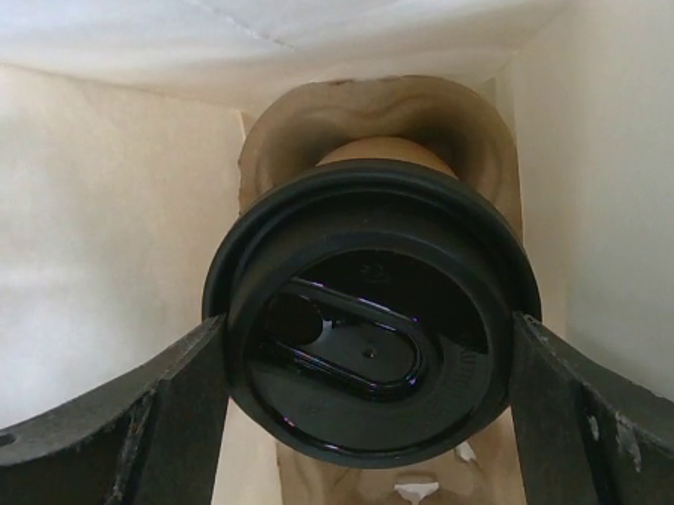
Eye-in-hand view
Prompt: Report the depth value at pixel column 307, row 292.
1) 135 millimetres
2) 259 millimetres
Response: 1

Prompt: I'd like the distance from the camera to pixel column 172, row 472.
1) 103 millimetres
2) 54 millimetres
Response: 1

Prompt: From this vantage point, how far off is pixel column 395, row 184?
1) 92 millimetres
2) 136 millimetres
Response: 2

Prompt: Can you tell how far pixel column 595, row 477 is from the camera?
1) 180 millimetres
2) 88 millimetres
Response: 2

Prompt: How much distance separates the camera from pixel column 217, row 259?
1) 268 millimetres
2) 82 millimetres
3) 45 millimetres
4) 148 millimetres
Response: 4

